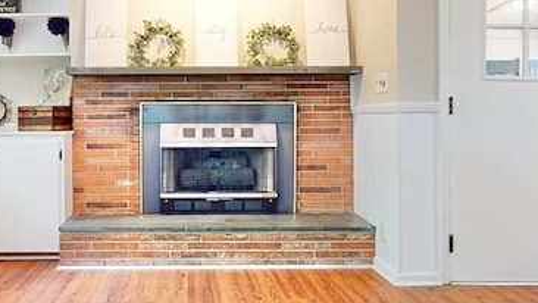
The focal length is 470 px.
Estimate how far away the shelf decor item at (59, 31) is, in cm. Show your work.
Edges: (66, 17), (67, 49)
True size ≈ 24.3 cm
Size in pixels = √((67 - 66)² + (49 - 17)²) = 32 px
Distance = focal length · true size / size in pixels = 470 · 24.3 / 32 = 356.9 cm
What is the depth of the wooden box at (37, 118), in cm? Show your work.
Edges: (17, 117), (53, 117)
True size ≈ 25.9 cm
Size in pixels = 53 - 17 = 36 px
Distance = focal length · true size / size in pixels = 470 · 25.9 / 36 = 338.1 cm
